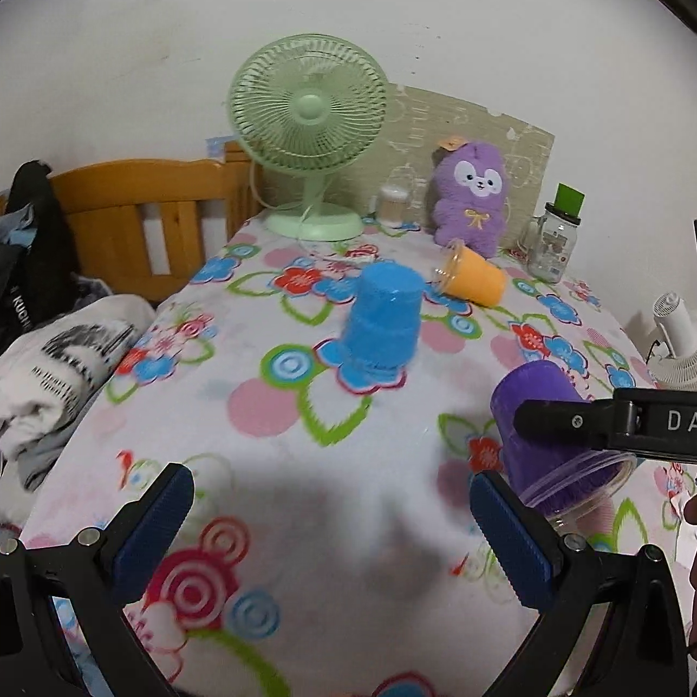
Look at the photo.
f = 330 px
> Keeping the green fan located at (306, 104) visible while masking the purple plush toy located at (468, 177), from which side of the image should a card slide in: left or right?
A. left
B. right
B
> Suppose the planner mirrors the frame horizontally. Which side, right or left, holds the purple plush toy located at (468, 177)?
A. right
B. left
B
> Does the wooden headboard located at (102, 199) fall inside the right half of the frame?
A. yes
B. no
B
